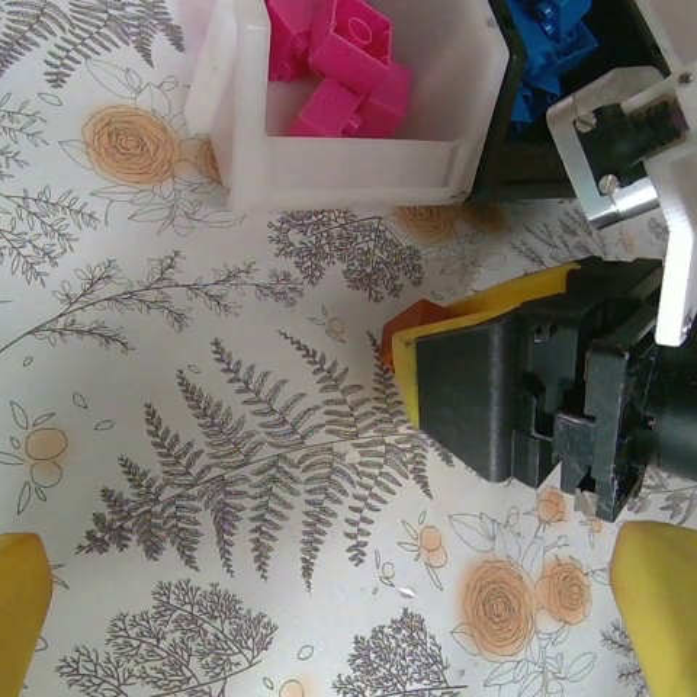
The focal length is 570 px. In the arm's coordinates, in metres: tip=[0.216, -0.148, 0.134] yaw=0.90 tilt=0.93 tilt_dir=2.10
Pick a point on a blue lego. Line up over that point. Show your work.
Blue lego: pixel (556, 37)
Going straight down, the gripper lands at: (177, 569)
Offset right in the picture ≈ 0.154 m
Offset up in the picture ≈ 0.251 m
Picture right, in the arm's axes = (cos(yaw), sin(yaw)) = (cos(0.90), sin(0.90)) = (0.622, 0.783)
Picture up, in the arm's axes = (-sin(yaw), cos(yaw)) = (-0.783, 0.622)
Move = offset right * picture right + offset up * picture up = 0.154 * (0.622, 0.783) + 0.251 * (-0.783, 0.622) = (-0.101, 0.277) m
Goal = tip + move = (0.216, -0.148) + (-0.101, 0.277) = (0.115, 0.129) m
Distance to move = sqrt((-0.101)^2 + 0.277^2) = 0.295 m
Lined up before moving (within 0.02 m)? 0.295 >= 0.02, so no
